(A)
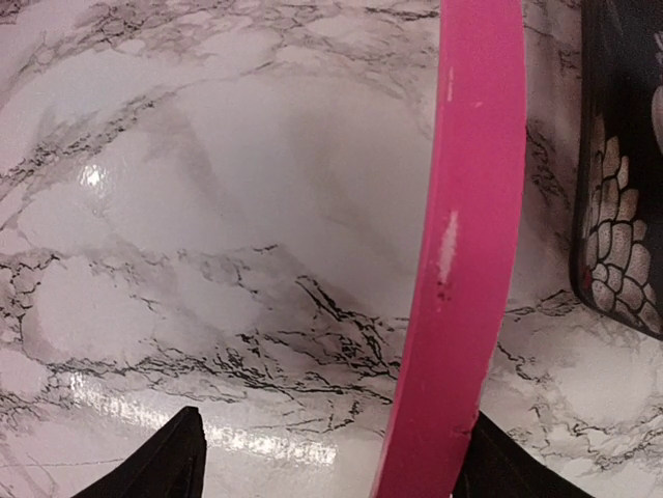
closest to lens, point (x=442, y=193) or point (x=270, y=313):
point (x=442, y=193)
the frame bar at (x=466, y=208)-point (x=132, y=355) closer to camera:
frame bar at (x=466, y=208)
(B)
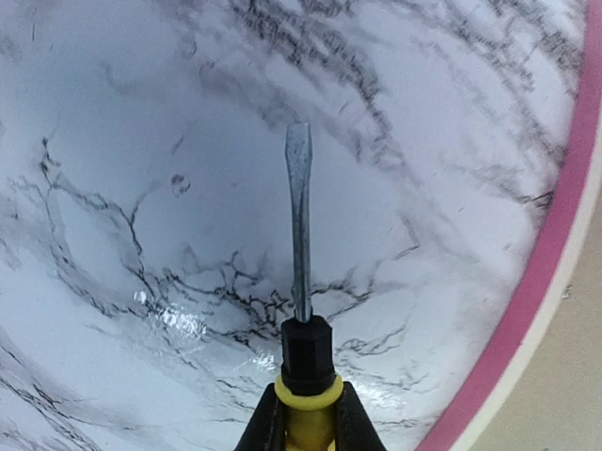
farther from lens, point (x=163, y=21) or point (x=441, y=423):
point (x=441, y=423)
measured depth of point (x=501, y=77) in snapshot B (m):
0.12
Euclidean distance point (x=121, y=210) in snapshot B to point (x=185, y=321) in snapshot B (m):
0.05
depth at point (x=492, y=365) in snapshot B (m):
0.13
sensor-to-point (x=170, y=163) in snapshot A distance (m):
0.12
